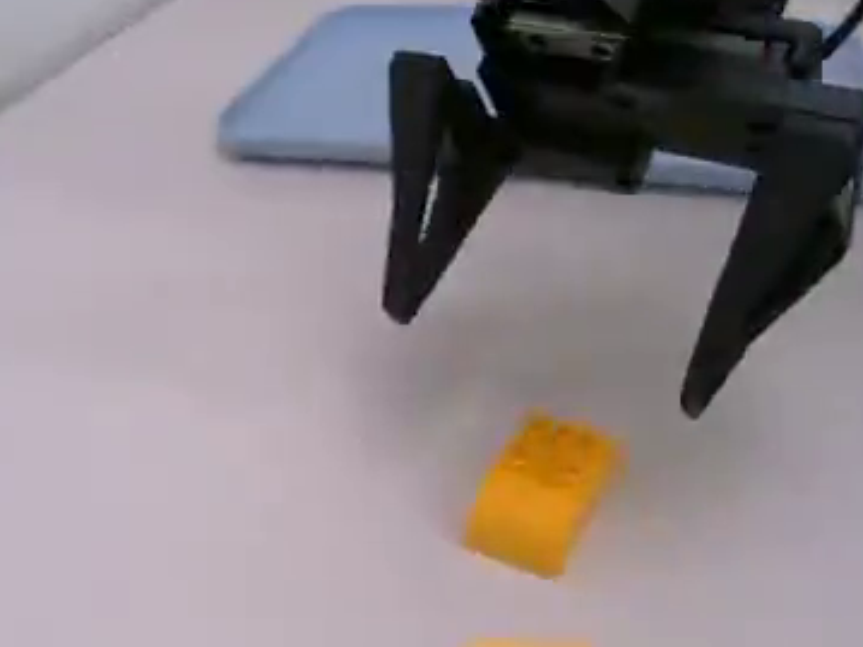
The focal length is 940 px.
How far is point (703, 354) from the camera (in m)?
0.250
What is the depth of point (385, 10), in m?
0.748
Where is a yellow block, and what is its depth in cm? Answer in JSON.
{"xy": [551, 475], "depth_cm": 28.9}
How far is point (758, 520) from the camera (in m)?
0.303
